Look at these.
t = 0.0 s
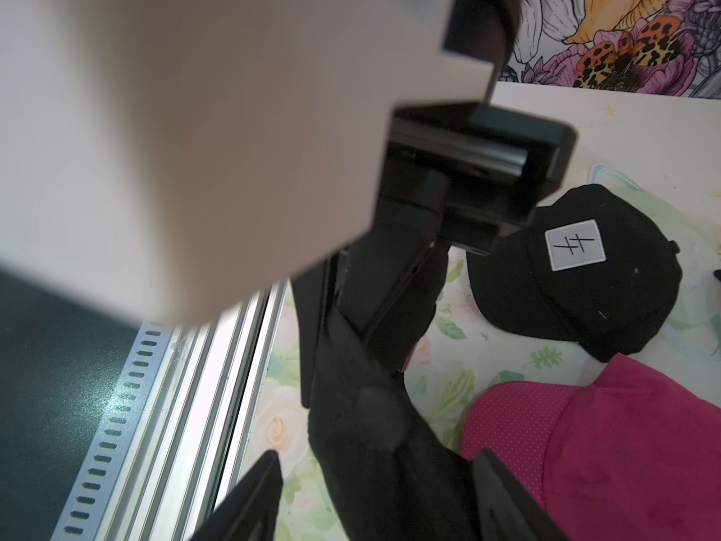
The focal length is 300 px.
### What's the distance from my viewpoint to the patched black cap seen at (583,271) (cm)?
Its depth is about 30.5 centimetres.

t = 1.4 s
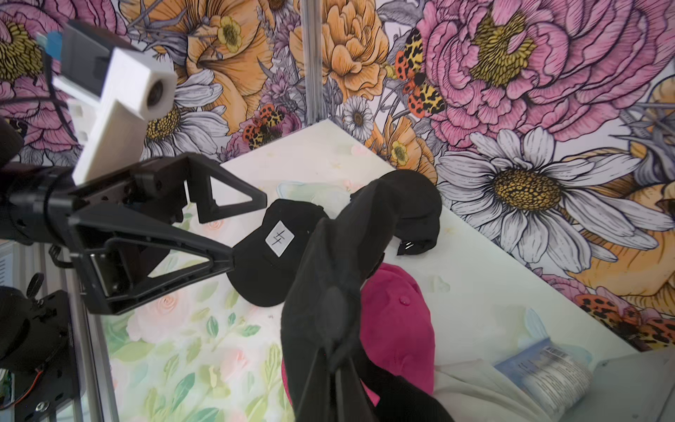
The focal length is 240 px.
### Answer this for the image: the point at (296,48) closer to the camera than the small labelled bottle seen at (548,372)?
no

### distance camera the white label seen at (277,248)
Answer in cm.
About 44.0 centimetres.

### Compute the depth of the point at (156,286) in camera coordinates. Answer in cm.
15.1 centimetres from the camera.

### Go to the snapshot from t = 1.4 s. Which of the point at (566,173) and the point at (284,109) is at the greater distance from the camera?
The point at (284,109), I'd say.

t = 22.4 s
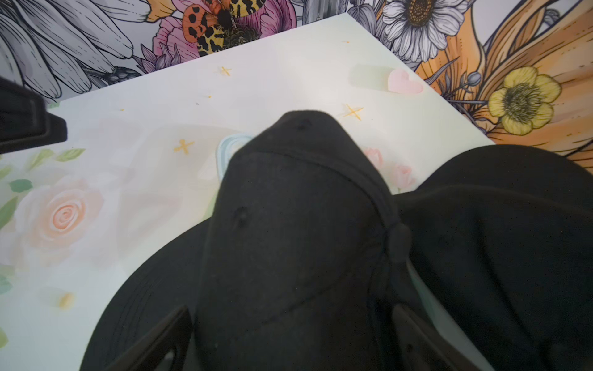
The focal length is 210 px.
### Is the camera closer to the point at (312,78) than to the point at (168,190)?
no

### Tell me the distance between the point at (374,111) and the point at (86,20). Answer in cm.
Around 39.3 centimetres, point to point.

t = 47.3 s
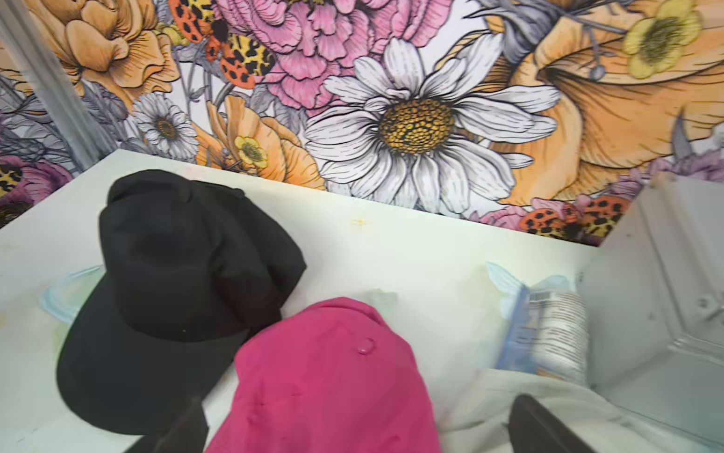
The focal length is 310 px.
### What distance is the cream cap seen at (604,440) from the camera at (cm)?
Its depth is about 19.1 centimetres.

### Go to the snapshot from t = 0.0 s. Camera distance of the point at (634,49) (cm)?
Somewhere near 49.0 centimetres.

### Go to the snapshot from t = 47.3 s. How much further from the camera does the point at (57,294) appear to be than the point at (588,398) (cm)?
Looks like 13.4 centimetres.

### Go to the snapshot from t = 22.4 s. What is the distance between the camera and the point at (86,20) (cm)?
About 27.2 centimetres.

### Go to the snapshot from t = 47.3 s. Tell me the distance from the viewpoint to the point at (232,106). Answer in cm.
48.7 centimetres or so.

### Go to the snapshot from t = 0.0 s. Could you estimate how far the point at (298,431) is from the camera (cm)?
The point at (298,431) sits about 30.7 centimetres away.

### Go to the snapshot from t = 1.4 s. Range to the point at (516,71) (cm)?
It's about 36.4 centimetres away.

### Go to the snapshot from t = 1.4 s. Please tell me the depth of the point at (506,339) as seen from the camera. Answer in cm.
Approximately 40.1 centimetres.

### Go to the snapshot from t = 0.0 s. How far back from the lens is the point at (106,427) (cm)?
The depth is 31.8 centimetres.

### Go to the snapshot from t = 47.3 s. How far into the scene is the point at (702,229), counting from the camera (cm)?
25.4 centimetres, roughly.

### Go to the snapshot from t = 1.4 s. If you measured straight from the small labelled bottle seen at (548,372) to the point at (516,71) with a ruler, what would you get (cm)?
Roughly 42.4 centimetres in a straight line.

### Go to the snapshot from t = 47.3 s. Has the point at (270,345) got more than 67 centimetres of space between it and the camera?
no

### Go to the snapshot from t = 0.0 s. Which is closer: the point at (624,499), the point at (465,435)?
The point at (624,499), I think.

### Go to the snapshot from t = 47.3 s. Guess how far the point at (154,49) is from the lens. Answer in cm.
Somewhere near 45.4 centimetres.

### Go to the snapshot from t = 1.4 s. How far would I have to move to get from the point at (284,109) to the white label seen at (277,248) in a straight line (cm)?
It's about 46.3 centimetres.

